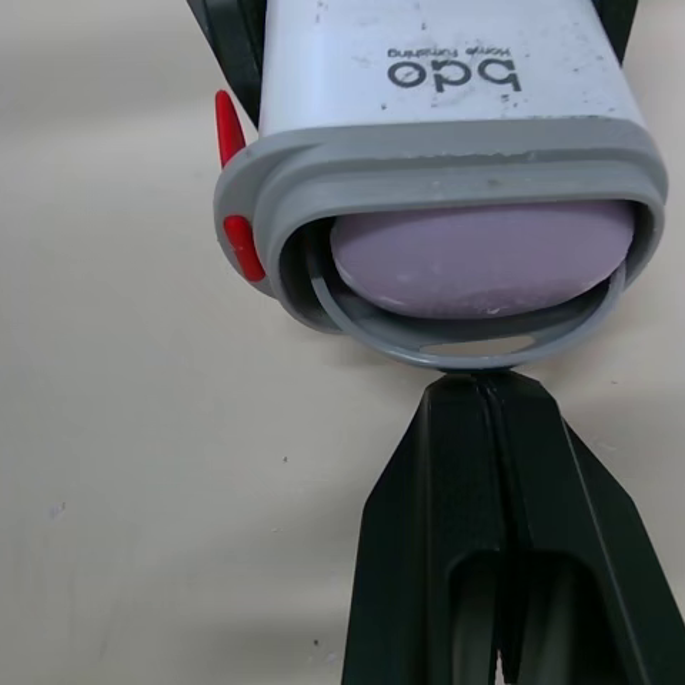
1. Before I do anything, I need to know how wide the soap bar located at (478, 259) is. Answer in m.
0.016 meters
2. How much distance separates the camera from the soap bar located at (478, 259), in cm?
7.8 centimeters
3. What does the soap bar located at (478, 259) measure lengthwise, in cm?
4.2 centimeters
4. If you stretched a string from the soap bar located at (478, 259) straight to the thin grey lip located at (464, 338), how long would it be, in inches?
0.5 inches
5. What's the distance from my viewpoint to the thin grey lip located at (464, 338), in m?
0.086 meters
